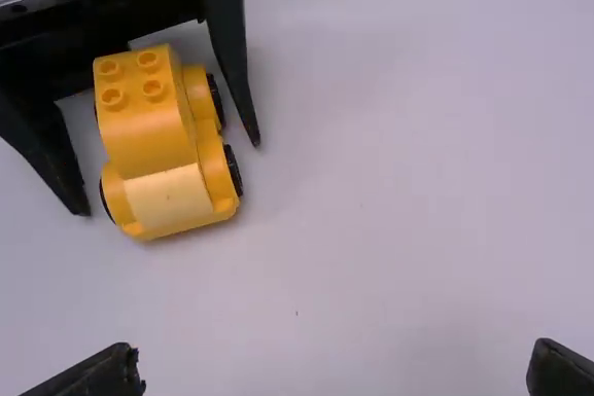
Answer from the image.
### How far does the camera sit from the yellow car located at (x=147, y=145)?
roughly 16.2 centimetres

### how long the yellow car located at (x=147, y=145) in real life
roughly 8.0 centimetres

